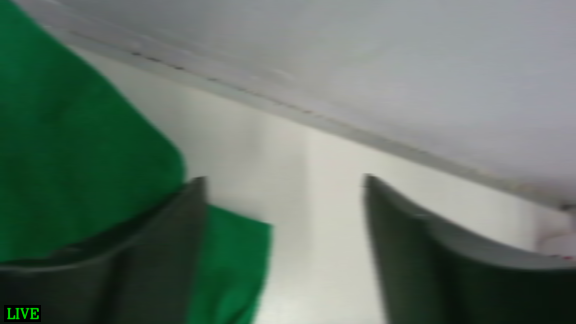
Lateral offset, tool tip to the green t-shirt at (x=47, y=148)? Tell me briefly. Something like 8.6 cm to the left.
